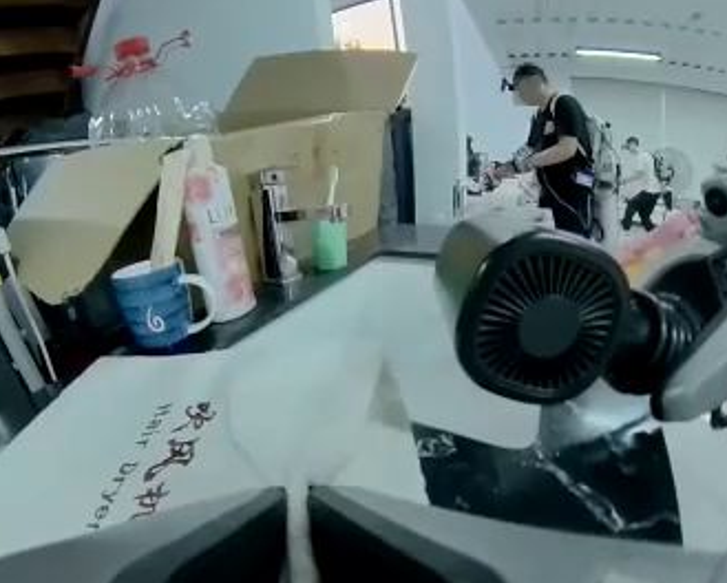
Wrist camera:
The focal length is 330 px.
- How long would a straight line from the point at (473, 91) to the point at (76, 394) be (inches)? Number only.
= 177.8
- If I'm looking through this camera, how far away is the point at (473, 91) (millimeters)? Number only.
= 3679
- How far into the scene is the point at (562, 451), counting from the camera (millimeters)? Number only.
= 181
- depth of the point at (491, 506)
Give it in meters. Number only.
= 0.150
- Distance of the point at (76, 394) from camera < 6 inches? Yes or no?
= no
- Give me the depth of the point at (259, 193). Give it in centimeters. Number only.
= 45.6
